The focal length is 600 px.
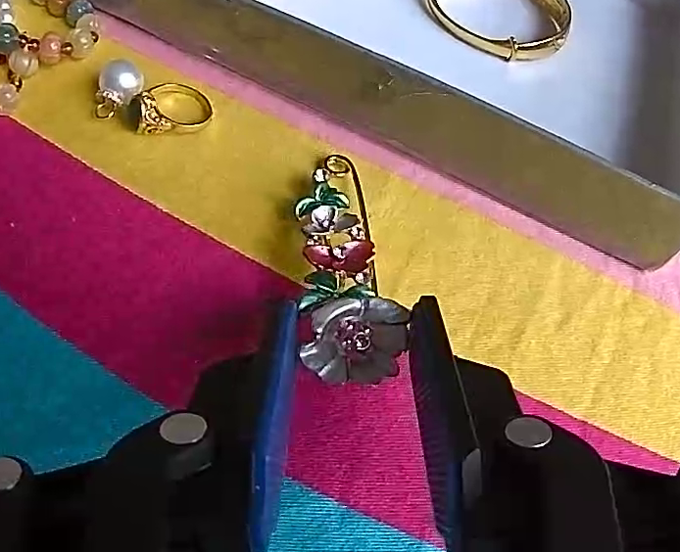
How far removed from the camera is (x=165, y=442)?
0.076 m

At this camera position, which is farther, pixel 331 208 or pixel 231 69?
pixel 231 69

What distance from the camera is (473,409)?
8.6cm

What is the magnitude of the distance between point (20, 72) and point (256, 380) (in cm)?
13.5

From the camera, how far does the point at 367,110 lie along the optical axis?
0.537ft

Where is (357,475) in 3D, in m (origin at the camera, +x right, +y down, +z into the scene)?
(0.004, 0.043, 0.126)

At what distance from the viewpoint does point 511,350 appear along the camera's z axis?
0.481ft

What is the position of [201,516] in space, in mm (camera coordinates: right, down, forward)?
(-17, 31, 70)

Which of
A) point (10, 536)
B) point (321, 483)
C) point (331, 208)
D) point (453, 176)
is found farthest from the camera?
point (453, 176)

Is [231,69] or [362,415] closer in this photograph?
[362,415]

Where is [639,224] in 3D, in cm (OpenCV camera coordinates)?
(8.1, -1.1, 15.0)

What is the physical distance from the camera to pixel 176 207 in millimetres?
153

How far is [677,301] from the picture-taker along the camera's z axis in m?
0.162

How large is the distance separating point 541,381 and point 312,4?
0.151m

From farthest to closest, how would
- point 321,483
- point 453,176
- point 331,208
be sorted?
point 453,176 → point 331,208 → point 321,483

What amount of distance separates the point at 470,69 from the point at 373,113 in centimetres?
5.5

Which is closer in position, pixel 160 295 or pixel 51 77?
pixel 160 295

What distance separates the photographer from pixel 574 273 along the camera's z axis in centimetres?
16.1

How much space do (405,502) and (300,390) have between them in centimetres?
3.4

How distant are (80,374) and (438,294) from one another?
0.290 feet

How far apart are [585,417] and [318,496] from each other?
0.068 m

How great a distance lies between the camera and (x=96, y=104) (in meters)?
0.167

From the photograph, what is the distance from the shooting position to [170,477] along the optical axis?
0.072 metres
